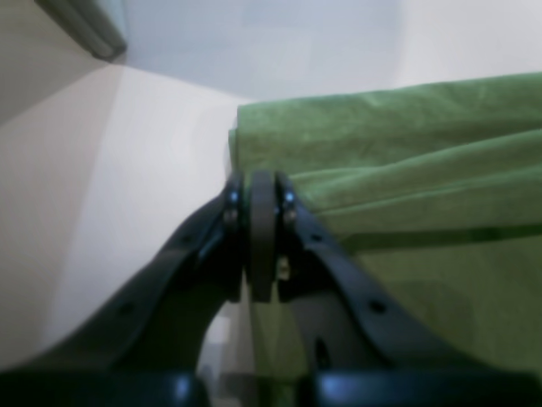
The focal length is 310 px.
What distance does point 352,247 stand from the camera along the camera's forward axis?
0.159 metres

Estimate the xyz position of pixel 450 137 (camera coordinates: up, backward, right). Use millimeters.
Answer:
(35, -168, 95)

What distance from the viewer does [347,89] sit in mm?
184

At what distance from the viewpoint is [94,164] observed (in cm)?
19.4

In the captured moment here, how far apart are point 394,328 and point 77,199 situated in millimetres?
202

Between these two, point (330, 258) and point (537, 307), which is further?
point (537, 307)

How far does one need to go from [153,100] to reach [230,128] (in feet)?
0.183

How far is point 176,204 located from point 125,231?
0.121 feet

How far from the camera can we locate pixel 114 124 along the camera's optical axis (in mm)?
197

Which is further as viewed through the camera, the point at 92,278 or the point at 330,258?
the point at 92,278

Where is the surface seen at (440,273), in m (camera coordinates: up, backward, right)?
(-0.035, -0.154, 0.083)

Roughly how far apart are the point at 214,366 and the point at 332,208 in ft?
0.358

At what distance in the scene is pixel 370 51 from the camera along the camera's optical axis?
18.5 cm

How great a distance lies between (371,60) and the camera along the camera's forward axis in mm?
184

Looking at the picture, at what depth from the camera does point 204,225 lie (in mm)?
89

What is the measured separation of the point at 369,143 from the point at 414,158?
2.3cm

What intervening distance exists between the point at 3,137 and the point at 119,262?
0.424ft

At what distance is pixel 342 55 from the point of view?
0.612 ft

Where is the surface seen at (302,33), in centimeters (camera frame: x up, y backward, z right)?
(10.5, -19.1, 1.9)

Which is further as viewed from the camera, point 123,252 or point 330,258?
point 123,252

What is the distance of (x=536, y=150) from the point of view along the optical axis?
0.517 ft
